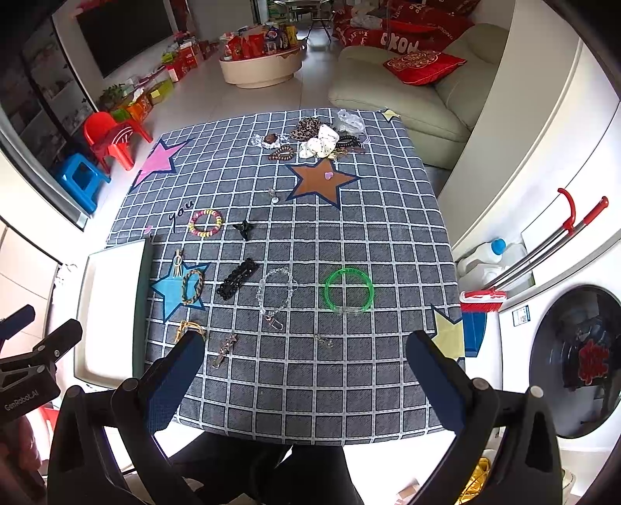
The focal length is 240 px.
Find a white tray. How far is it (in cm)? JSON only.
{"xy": [109, 302], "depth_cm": 37.1}
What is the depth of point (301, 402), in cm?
29.9
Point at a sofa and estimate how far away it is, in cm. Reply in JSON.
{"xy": [408, 93], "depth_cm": 76.7}
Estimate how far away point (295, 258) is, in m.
0.39
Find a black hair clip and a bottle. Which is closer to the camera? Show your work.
Black hair clip: at (237, 279), depth: about 37.5 cm
Bottle: at (493, 253), depth: about 71.6 cm
Compare the depths: 37.5 < 71.6
Closer to the camera: black hair clip
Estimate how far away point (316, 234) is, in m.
0.41
